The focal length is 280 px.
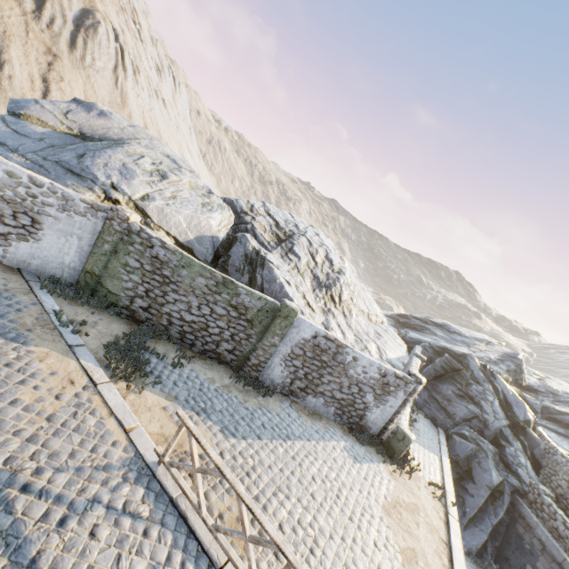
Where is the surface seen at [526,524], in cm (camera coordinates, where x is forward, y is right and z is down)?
(1377, 1172, 1164)

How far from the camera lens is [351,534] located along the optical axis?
6.96m

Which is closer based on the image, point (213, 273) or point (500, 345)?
point (213, 273)

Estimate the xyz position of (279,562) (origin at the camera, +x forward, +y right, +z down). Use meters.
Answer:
(5.48, -0.09, 5.36)

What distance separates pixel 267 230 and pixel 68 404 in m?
13.9

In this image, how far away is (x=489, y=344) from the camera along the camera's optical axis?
25.6 m

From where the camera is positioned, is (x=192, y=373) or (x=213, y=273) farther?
(x=213, y=273)

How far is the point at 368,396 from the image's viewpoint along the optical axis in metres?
11.2

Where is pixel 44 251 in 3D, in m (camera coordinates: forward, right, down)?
(8.98, -7.56, -1.05)

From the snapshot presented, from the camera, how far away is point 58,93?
23.5 meters

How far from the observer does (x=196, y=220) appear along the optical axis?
12.3 m

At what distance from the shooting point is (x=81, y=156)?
415 inches

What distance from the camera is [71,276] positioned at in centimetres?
944

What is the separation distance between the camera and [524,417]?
1733cm

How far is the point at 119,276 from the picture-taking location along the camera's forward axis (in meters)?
9.47

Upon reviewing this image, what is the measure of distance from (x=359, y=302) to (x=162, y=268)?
1737 centimetres

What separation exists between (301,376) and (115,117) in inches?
606

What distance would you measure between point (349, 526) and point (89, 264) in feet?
35.1

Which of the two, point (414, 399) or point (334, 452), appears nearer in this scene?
point (334, 452)

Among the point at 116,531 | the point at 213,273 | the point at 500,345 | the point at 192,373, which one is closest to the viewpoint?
the point at 116,531

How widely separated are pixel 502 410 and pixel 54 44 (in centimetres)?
4500

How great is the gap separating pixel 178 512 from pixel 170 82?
76.5 m

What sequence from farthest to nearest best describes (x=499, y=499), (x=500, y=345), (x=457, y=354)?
(x=500, y=345) > (x=457, y=354) > (x=499, y=499)
